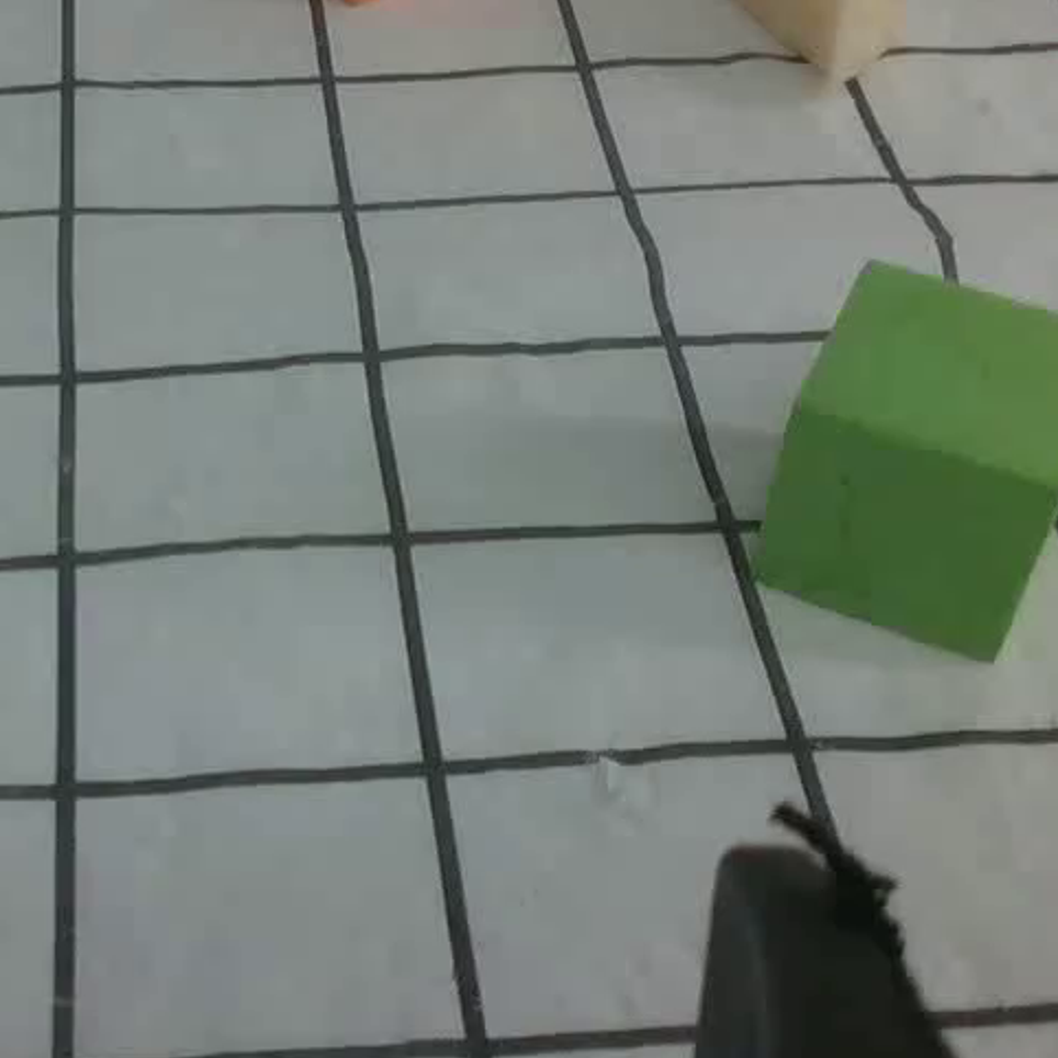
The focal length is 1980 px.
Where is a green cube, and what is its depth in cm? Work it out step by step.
Location: (947, 404)
Opposite edges: (872, 621), (984, 293)
Apparent span = sqrt((984 - 872)^2 + (621 - 293)^2) = 347 px
Actual span ≈ 4.8 cm
Distance = focal length * actual span / apparent span = 1980 * 4.8 / 347 = 27.4 cm
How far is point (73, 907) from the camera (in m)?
0.246
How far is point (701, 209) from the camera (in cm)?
34.8
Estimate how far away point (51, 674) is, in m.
0.273
